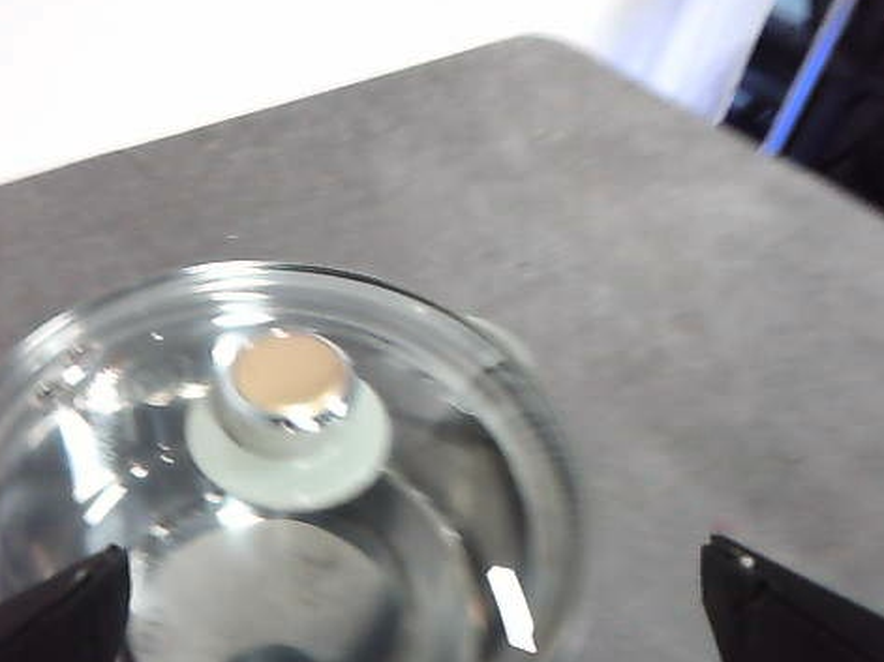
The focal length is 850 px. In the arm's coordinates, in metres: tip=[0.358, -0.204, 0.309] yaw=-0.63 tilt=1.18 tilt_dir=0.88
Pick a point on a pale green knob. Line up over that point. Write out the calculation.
Pale green knob: pixel (288, 391)
Going straight down, the gripper lands: below the picture
Error right in the picture: about -0.032 m
Error up in the picture: about 0.136 m
Picture right, in the arm's axes = (cos(yaw), sin(yaw)) = (cos(-0.63), sin(-0.63)) = (0.808, -0.589)
Picture up, in the arm's axes = (-sin(yaw), cos(yaw)) = (0.589, 0.808)
Move = error right * picture right + error up * picture up = -0.032 * (0.808, -0.589) + 0.136 * (0.589, 0.808) = (0.054, 0.129) m
Goal = tip + move = (0.358, -0.204) + (0.054, 0.129) = (0.412, -0.075) m
Length of the move = sqrt(0.054^2 + 0.129^2) = 0.140 m
Lined up before moving (within 0.02 m)? 0.140 >= 0.02, so no
